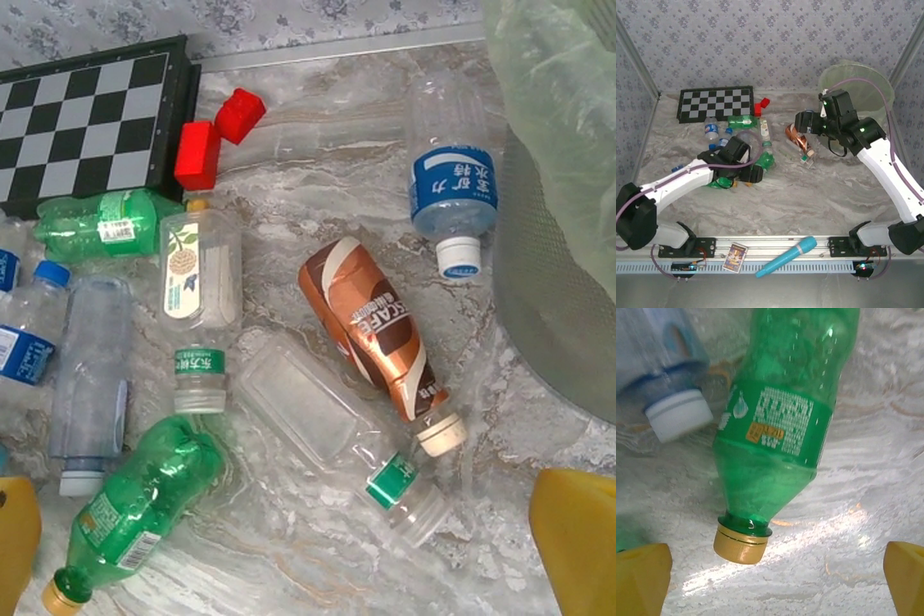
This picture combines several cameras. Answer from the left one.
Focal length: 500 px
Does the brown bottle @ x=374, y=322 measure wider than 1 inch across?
yep
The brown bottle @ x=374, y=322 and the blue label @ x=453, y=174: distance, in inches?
4.8
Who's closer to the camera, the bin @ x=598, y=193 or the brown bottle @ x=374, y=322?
bin
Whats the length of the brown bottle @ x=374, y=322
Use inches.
6.3
